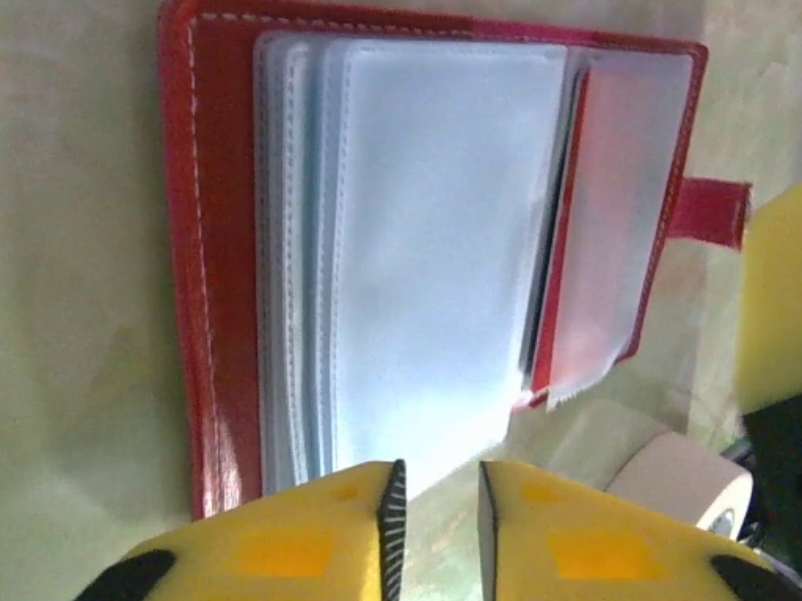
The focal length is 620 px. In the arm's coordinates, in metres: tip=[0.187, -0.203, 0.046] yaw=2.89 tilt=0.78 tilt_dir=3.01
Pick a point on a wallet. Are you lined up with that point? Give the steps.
Wallet: at (427, 206)
Going straight down, the gripper lands at: (351, 388)
Gap right in the picture ≈ 0.018 m
Gap up in the picture ≈ 0.029 m
Picture right, in the arm's axes = (cos(yaw), sin(yaw)) = (cos(2.89), sin(2.89)) = (-0.969, 0.249)
Picture up, in the arm's axes = (-sin(yaw), cos(yaw)) = (-0.249, -0.969)
Move = gap right · picture right + gap up · picture up = 0.018 · (-0.969, 0.249) + 0.029 · (-0.249, -0.969) = (-0.025, -0.024) m
Target = tip + move = (0.187, -0.203) + (-0.025, -0.024) = (0.162, -0.227) m
Length of the move = √((-0.025)² + (-0.024)²) = 0.035 m
Lined up (within 0.02 m)? 0.035 ≥ 0.02, so no
